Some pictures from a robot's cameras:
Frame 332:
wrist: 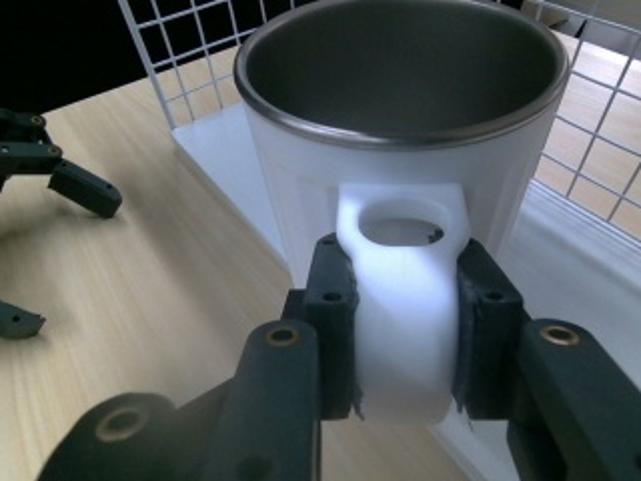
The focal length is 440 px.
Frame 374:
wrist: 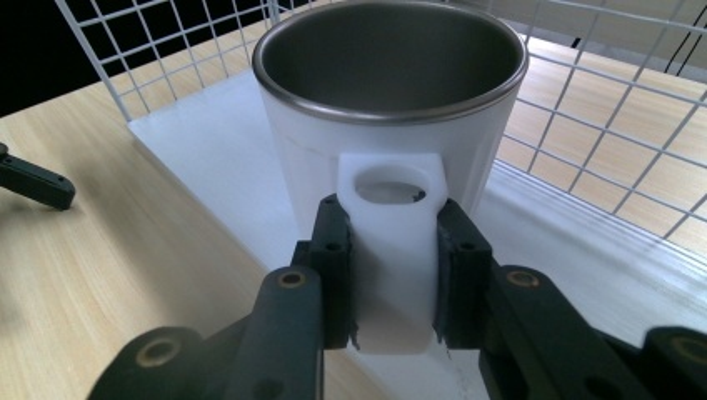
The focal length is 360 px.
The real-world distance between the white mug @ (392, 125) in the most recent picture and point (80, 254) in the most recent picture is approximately 22.8cm.
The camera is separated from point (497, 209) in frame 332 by 9.7cm.
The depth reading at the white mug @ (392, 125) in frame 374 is 7.7cm.
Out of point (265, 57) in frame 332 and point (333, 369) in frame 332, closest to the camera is point (333, 369) in frame 332.
